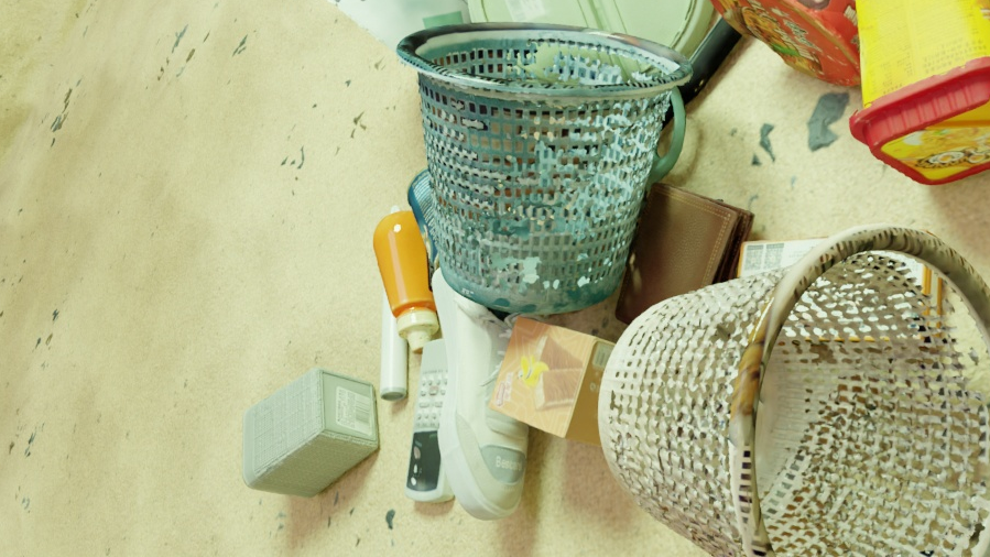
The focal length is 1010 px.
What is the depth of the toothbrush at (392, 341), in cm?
106.8
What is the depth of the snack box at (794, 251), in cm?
70.8
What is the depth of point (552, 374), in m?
0.76
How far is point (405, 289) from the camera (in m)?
1.00
